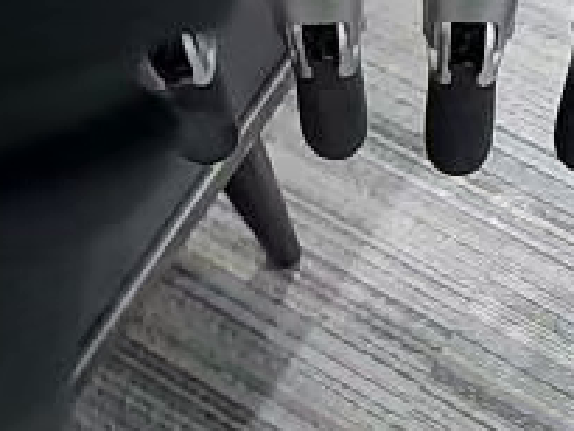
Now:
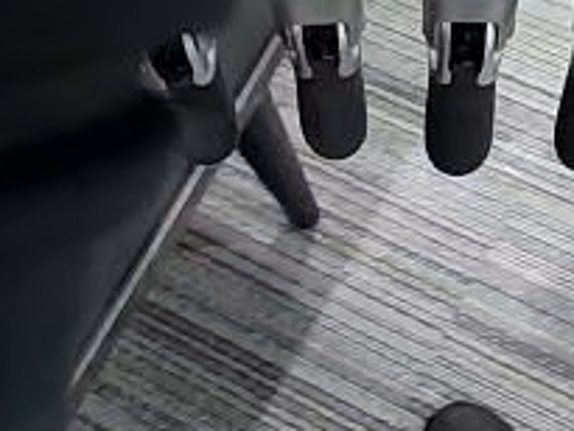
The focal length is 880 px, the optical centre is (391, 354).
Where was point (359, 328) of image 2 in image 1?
[334, 375]
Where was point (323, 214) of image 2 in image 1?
[304, 254]
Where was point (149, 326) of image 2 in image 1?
[115, 357]
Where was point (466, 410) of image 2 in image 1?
out of view
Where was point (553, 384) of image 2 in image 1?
out of view
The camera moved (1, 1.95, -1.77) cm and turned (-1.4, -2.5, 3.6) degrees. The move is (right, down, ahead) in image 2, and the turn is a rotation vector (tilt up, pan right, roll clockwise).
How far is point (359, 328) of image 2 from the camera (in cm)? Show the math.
Match in image 1: (334, 375)
Lens distortion: small
Corrected for the turn = (334, 375) rotated by (1.4, 2.5, -3.6) degrees = (373, 356)
Parallax in y = 356 - 328 = 28 px
Pixels from centre = 356 - 354 = 2 px
Depth = (focal length * move down - pixels from centre * move ahead) / parallax = (880 * 1.95 - 2 * (-1.77)) / 28 = (1716 - (-3.54)) / 28 = 1719.54 / 28 = 61.4 cm
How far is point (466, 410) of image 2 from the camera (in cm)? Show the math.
Match in image 1: out of view, so can't triangulate
Estimated depth ~ 57.4 cm
